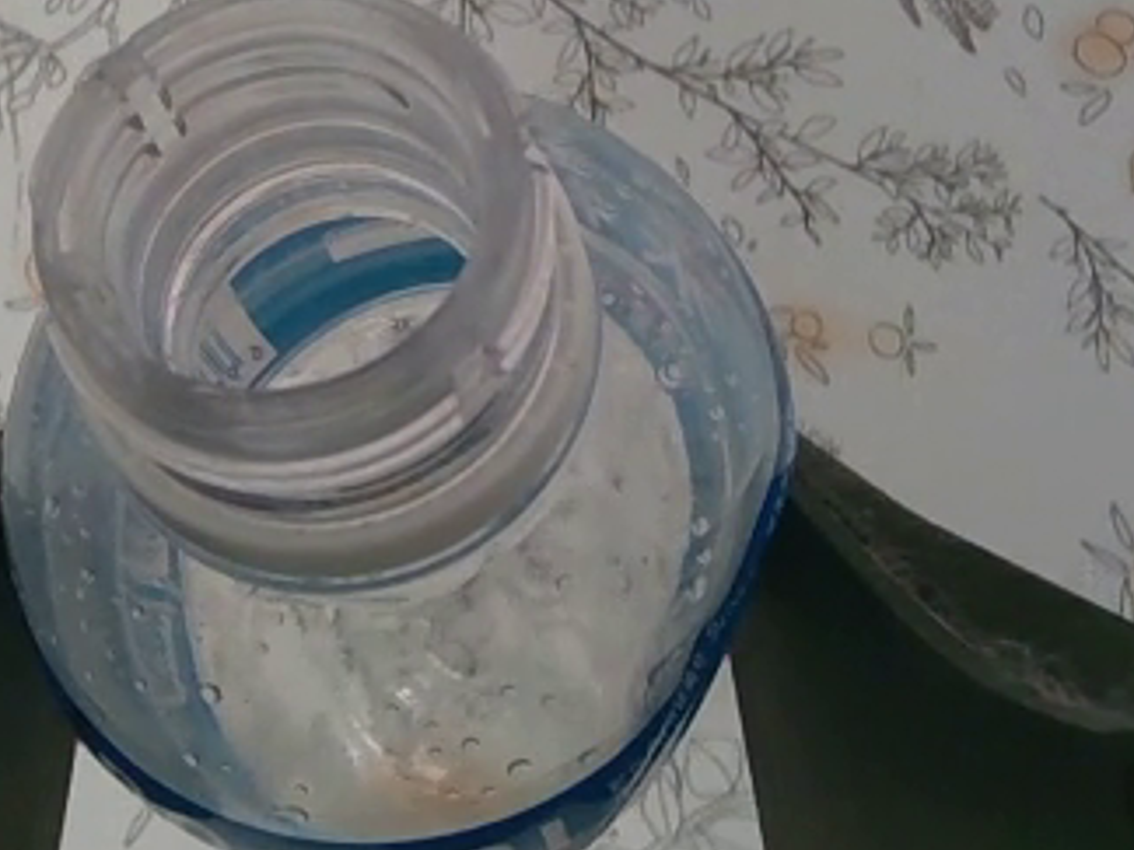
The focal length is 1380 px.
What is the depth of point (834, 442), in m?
0.218
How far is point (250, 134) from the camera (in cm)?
10.6
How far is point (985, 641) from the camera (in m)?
0.083
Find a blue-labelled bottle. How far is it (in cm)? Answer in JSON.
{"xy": [404, 438], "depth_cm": 9.3}
